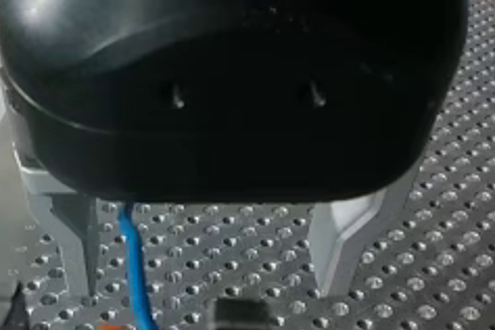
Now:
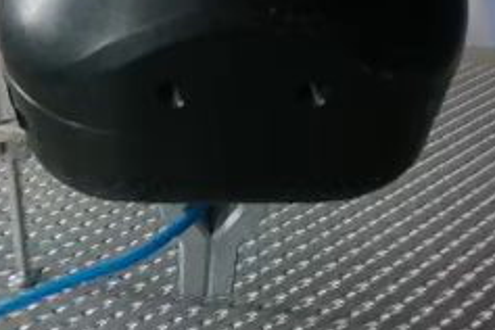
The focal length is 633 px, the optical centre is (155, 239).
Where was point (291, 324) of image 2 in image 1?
out of view
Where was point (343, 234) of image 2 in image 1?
out of view
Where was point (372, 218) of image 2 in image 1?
out of view
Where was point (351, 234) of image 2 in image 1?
out of view
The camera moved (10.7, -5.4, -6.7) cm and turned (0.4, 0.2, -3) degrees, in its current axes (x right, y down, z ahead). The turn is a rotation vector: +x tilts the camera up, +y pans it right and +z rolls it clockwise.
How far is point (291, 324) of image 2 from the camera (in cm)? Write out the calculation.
Match in image 1: out of view, so can't triangulate
Depth by eye ≈ 42.7 cm
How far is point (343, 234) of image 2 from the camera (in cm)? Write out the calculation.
Match in image 1: out of view, so can't triangulate
Depth by eye ≈ 50.9 cm
